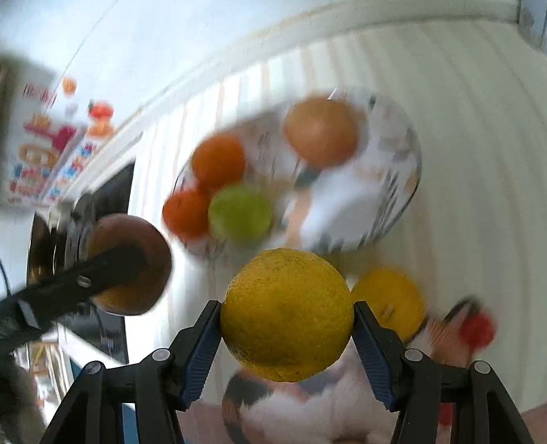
[request] Give the depth of the yellow fruit at pixel (287, 314) relative to the camera.
A: 5.4 centimeters
B: 9.2 centimeters
C: 3.1 centimeters
[reply] B: 9.2 centimeters
[request] What distance is the green fruit at pixel (240, 213) from the camera at?
A: 21.2 centimeters
B: 100.1 centimeters
C: 46.1 centimeters
D: 217.3 centimeters
[reply] A: 21.2 centimeters
[request] Work out how far the spot at (281, 231) is from the camera's viewpoint.
A: 23.8 centimeters
B: 5.5 centimeters
C: 11.4 centimeters
D: 2.6 centimeters
[reply] A: 23.8 centimeters
[request] closer one? the spot at (299, 231) / the spot at (114, 265)
A: the spot at (299, 231)
B: the spot at (114, 265)
[reply] B: the spot at (114, 265)
[request] Estimate the real-world distance between the yellow fruit at pixel (287, 314) and the green fruit at pixel (240, 213).
A: 21.7 centimeters
B: 13.2 centimeters
[reply] B: 13.2 centimeters
[request] So how far is the spot at (230, 239) from the spot at (439, 111)?
A: 24.2 centimeters
B: 34.3 centimeters
[reply] A: 24.2 centimeters
[request] Is the spot at (462, 316) or is the spot at (439, 111) the farther one from the camera?
A: the spot at (439, 111)
B: the spot at (462, 316)
[reply] A: the spot at (439, 111)
[request] What depth would a depth sensor at the camera report for the spot at (230, 239)?
A: 34.6 centimeters
B: 22.4 centimeters
[reply] B: 22.4 centimeters
